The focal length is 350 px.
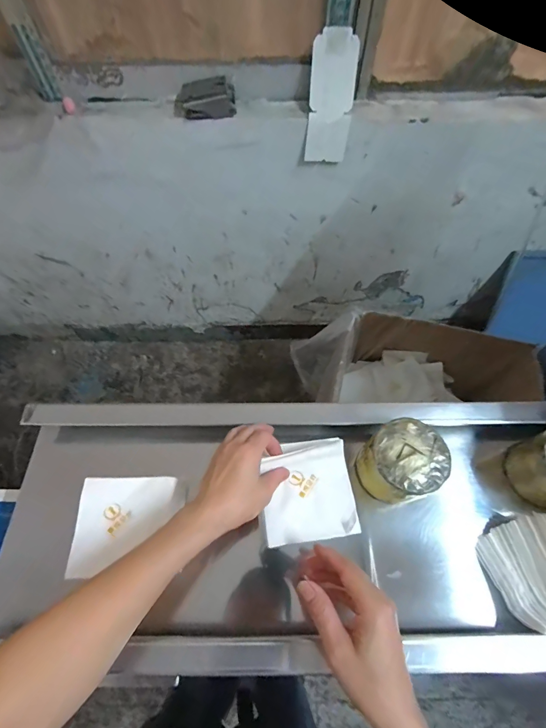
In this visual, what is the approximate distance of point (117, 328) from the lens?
1582 millimetres

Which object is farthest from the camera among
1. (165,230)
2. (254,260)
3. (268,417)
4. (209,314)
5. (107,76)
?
(209,314)

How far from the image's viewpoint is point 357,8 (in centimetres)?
73.6

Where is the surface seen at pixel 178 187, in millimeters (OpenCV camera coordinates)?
(-276, -517, 1026)

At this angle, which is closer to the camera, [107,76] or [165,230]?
[107,76]

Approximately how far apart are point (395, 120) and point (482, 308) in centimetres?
86.7

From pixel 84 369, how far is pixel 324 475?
5.227ft

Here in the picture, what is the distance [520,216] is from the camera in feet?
3.569

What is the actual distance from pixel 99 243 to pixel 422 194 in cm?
102.8

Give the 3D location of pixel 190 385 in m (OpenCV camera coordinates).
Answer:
(-0.376, 0.097, 1.605)

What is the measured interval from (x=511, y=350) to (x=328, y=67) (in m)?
0.792

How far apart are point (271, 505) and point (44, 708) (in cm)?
25.8

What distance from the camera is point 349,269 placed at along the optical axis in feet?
4.297

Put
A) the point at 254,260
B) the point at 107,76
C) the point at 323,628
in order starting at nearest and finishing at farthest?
1. the point at 323,628
2. the point at 107,76
3. the point at 254,260

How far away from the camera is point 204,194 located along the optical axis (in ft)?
3.440

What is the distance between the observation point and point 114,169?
3.146 ft

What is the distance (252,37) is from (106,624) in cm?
169.2

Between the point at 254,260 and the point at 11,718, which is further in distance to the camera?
the point at 254,260

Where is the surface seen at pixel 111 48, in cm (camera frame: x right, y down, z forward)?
(-39.3, -76.6, 85.2)

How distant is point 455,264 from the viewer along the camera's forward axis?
1.282m

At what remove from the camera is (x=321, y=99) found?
2.753 feet

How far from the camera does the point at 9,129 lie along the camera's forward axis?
0.841m

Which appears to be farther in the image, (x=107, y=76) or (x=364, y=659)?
(x=107, y=76)
